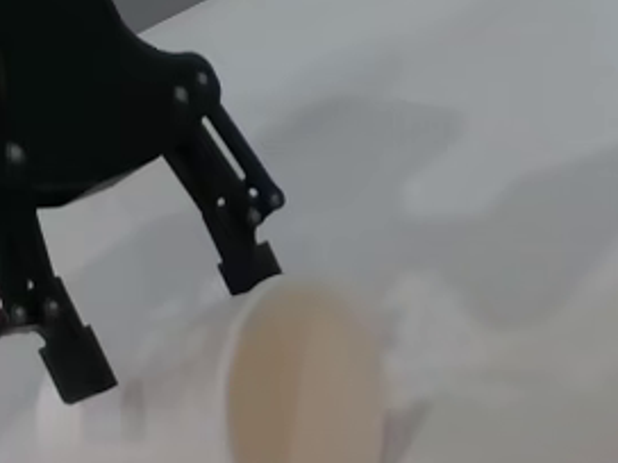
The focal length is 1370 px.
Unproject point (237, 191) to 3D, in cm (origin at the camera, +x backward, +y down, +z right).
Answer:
(-39.9, -1.2, -2.1)

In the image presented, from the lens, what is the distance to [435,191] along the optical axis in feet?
1.763

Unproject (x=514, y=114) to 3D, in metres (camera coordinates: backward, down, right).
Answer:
(-0.572, -0.048, 0.085)

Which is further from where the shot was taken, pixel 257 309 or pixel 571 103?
pixel 571 103

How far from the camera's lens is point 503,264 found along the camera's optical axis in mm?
481

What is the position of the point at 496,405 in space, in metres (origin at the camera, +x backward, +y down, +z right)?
(-0.417, 0.052, 0.056)

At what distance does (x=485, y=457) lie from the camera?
1.308 ft

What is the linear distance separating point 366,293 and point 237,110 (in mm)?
201

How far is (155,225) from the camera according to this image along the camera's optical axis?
586 millimetres

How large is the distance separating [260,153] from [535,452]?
25.7cm

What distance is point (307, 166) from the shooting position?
1.934ft

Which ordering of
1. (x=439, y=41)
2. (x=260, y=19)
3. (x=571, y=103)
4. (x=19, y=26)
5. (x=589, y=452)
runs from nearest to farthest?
1. (x=19, y=26)
2. (x=589, y=452)
3. (x=571, y=103)
4. (x=439, y=41)
5. (x=260, y=19)

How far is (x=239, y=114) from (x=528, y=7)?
14.6cm

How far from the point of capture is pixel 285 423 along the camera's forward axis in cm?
38.6

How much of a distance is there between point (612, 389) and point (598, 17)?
0.265 metres

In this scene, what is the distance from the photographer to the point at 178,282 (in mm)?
540

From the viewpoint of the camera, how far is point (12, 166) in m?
0.339

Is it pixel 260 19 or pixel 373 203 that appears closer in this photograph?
pixel 373 203

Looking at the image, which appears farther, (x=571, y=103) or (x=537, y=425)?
(x=571, y=103)

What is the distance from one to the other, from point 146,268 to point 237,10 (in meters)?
0.269

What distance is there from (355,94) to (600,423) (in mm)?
276

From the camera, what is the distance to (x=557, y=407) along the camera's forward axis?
1.336 ft

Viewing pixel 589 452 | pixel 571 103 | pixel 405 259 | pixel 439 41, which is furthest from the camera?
pixel 439 41
